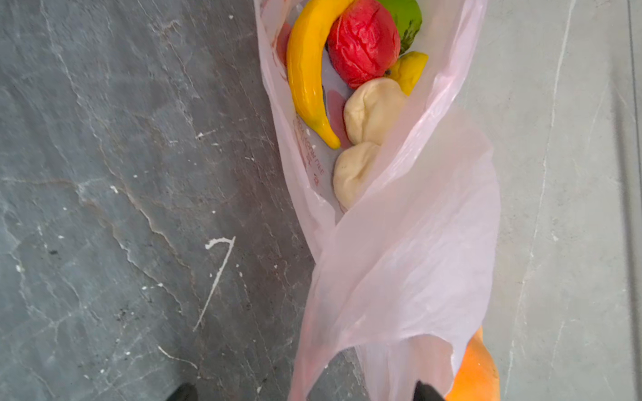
Question: What depth does the camera see pixel (27, 364) at? A rough figure will do.
Answer: 6 inches

Question: Checking: how far is pixel (225, 361) from pixel (306, 73)? A rough figure will do.
Answer: 9 inches

Question: Tell me the distance from the camera to pixel (306, 73). A rough figure will do.
Answer: 11 inches

Question: Camera-to-pixel (607, 313) range? A rough figure will do.
Answer: 16 inches

Question: Compute the depth of pixel (95, 167) in camera coordinates. A rough figure will do.
Answer: 7 inches

Question: What is the direct line distance between pixel (304, 100) and pixel (607, 313)? A rough figure will do.
Answer: 18 inches

